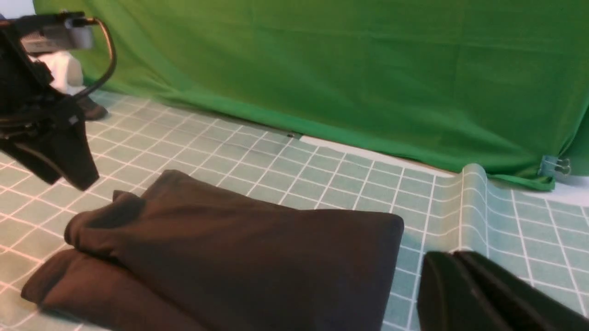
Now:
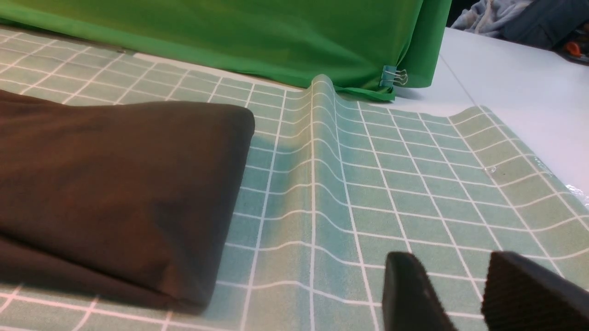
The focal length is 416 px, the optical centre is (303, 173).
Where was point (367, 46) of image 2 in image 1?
[526, 135]
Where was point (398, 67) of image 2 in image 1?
[560, 157]
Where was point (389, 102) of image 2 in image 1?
[548, 191]
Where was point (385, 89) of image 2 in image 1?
[544, 178]
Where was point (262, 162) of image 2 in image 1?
[410, 263]
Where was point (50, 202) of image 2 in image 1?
[245, 307]
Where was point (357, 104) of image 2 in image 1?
[511, 193]
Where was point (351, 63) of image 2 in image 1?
[506, 150]
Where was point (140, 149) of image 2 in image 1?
[309, 258]
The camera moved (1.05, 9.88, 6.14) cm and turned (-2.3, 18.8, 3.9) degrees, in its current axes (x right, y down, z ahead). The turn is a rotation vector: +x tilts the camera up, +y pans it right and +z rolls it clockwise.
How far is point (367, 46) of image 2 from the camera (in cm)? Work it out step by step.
Same point in image 1: (526, 135)
Lens distortion: small
Corrected for the turn = (526, 135) rotated by (2.3, -18.8, -3.9) degrees = (369, 114)
Shift in y = 114 - 46 = 68 px
Pixels from centre = 114 - 173 = -59 px
Depth = (focal length · move down - pixels from centre · move ahead) / shift = (416 · 9.88 - (-59) · 6.14) / 68 = (4110.08 - (-362.26)) / 68 = 4472.34 / 68 = 65.8 cm
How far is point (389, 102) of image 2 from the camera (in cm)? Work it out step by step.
Same point in image 1: (548, 191)
Lens distortion: small
Corrected for the turn = (548, 191) rotated by (2.3, -18.8, -3.9) degrees = (389, 163)
Shift in y = 163 - 102 = 61 px
Pixels from centre = 163 - 173 = -10 px
Depth = (focal length · move down - pixels from centre · move ahead) / shift = (416 · 9.88 - (-10) · 6.14) / 61 = (4110.08 - (-61.4)) / 61 = 4171.48 / 61 = 68.4 cm
